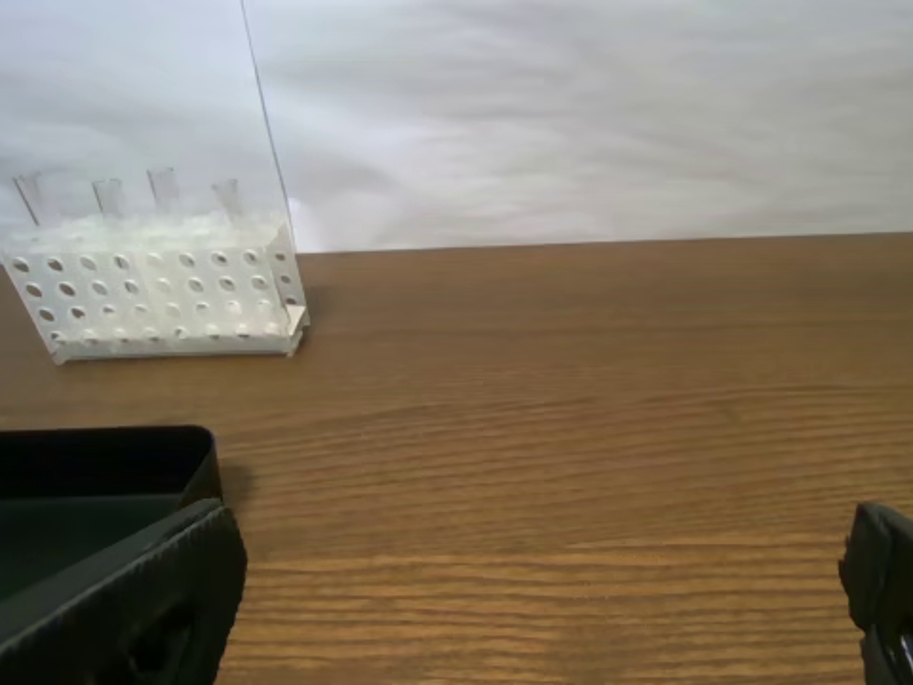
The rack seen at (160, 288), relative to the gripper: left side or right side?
Left.
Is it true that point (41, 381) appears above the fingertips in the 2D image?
Yes.
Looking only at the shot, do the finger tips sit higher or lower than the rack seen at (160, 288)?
Lower.
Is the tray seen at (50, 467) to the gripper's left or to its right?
Left.
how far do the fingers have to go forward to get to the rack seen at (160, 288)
Approximately 0.298 metres.
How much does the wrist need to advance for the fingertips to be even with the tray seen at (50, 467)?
Approximately 0.151 metres.
